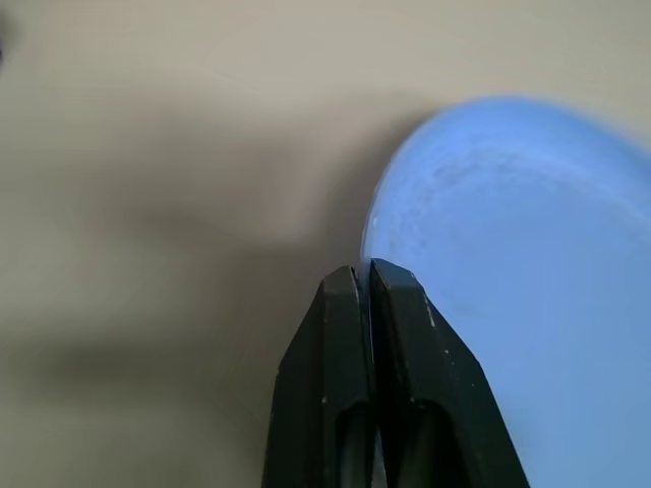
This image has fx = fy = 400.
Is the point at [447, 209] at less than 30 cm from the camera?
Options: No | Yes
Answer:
Yes
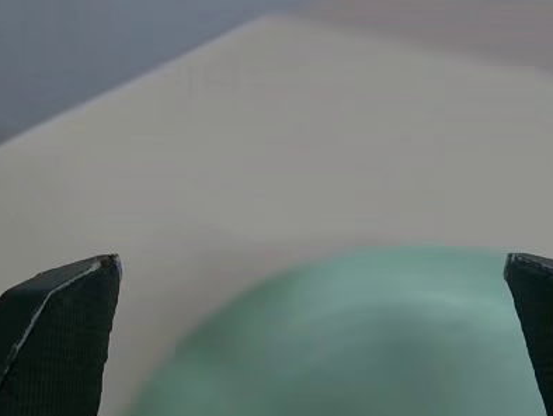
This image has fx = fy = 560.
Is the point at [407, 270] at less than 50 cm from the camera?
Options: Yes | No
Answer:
Yes
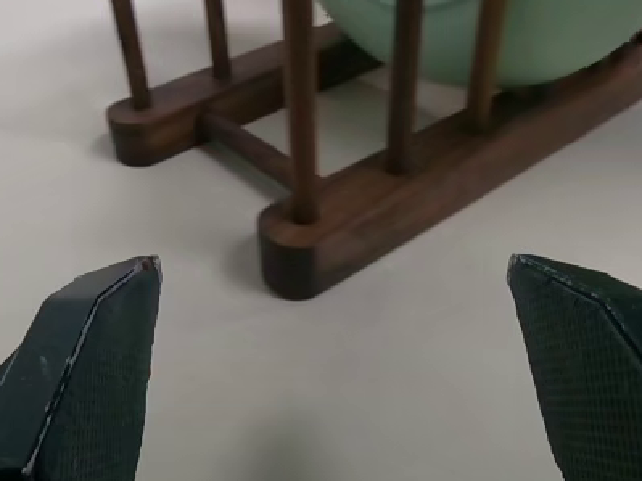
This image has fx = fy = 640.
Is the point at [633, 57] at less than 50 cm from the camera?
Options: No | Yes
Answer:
Yes
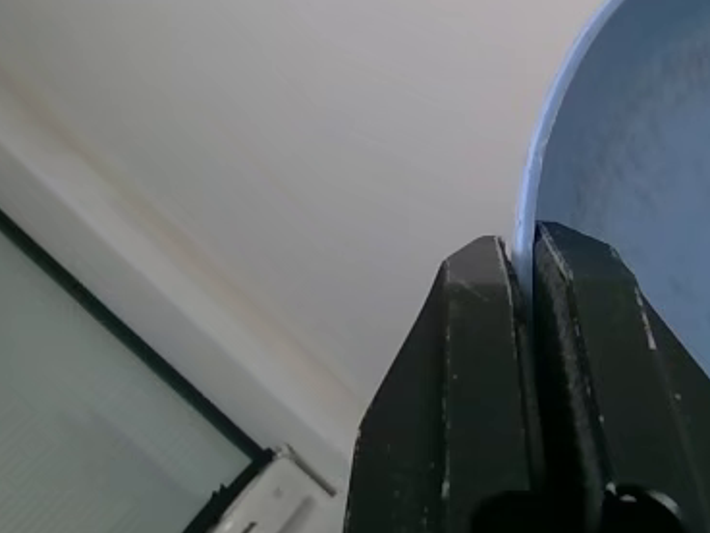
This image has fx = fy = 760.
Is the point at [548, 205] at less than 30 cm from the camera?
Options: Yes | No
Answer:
Yes
